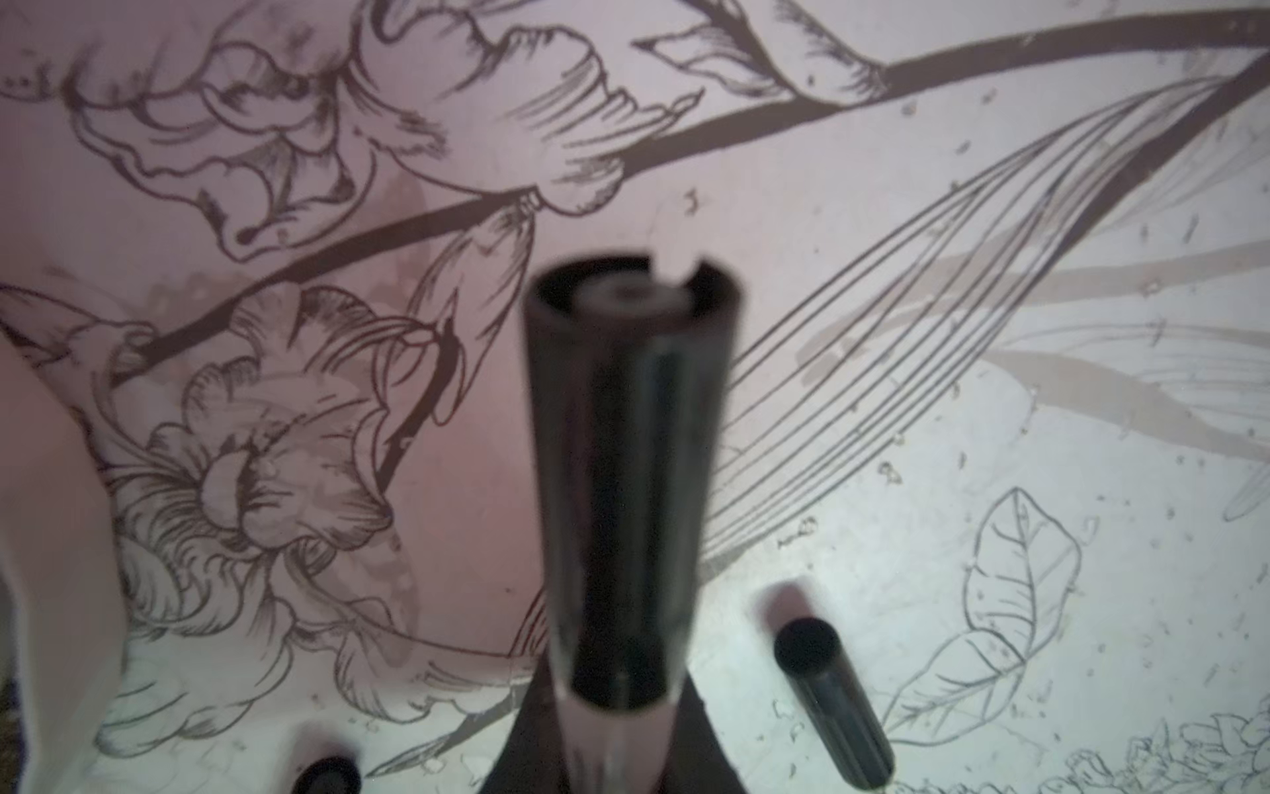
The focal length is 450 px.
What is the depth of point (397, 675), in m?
0.096
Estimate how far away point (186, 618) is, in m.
0.090
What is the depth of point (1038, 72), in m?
0.085
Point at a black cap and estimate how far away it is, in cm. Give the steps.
Location: (813, 663)
Edge pixels: (809, 717), (862, 691)
Span in the image = √((862 − 809)² + (717 − 691)²) = 59 px
True span ≈ 1.2 cm
Depth = focal length × true span / span in the image = 450 × 1.2 / 59 = 9.2 cm
